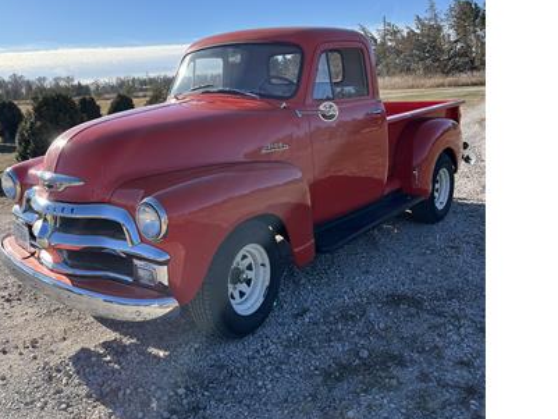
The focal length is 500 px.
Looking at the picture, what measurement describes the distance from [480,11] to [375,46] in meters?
1.99

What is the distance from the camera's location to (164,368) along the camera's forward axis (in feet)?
9.39

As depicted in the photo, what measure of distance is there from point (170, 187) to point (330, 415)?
1.38 m

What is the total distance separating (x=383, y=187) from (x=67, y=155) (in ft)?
9.12

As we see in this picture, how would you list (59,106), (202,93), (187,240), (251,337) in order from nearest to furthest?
(187,240) → (251,337) → (202,93) → (59,106)

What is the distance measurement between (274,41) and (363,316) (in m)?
2.03

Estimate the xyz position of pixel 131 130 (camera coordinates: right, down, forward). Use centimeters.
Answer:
(-87, -47, 290)

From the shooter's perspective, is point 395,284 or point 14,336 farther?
point 395,284

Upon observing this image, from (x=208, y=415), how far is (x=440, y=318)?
63.8 inches

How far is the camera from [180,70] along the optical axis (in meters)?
4.03

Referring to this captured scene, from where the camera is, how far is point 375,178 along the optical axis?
4.37m

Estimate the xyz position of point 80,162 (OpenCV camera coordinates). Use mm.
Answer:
(-1139, -270, 2779)

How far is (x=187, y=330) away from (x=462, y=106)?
3.71m

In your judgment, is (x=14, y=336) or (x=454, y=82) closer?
(x=14, y=336)

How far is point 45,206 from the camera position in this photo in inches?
109

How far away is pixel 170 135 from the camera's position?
2.95 meters

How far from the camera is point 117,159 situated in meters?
2.77

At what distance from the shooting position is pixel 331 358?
293 centimetres

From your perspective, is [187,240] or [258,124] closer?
[187,240]

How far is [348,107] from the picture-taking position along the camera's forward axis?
3.96m

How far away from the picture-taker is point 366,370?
2.81 metres

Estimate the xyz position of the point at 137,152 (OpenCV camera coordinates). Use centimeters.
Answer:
(-82, -33, 282)

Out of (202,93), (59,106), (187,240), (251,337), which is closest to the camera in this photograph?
(187,240)
